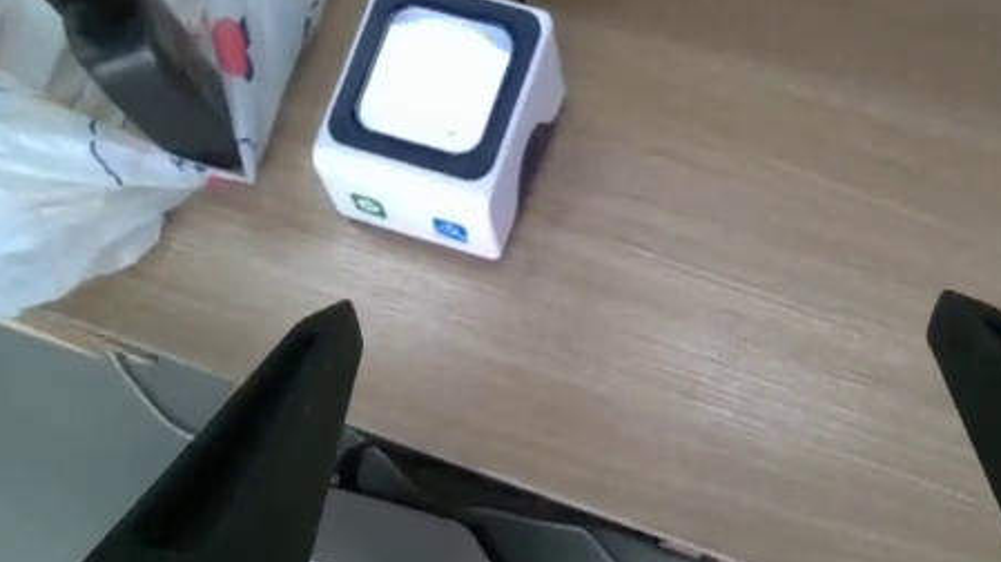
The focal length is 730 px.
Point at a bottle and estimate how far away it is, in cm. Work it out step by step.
Location: (137, 52)
Edges: (98, 84), (179, 20)
Size in pixels = √((179 - 98)² + (84 - 20)²) = 103 px
True size ≈ 5.0 cm
Distance = focal length × true size / size in pixels = 730 × 5.0 / 103 = 35.4 cm
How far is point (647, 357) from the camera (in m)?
0.370
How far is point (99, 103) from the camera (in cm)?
39.8
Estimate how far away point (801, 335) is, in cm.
37.4
